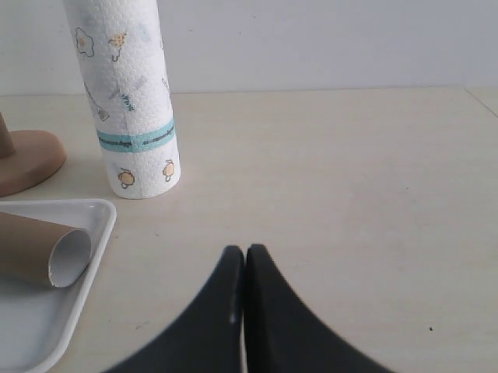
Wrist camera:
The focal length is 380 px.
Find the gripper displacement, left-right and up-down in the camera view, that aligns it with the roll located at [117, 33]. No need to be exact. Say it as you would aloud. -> one hundred nine millimetres to the left / sixty-seven millimetres up
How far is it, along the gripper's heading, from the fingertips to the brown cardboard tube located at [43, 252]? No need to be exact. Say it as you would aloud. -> one hundred sixty-three millimetres
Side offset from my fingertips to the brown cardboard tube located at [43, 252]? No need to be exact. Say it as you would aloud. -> one hundred fifty-eight millimetres to the left
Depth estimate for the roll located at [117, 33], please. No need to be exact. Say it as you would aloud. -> three hundred thirty-three millimetres
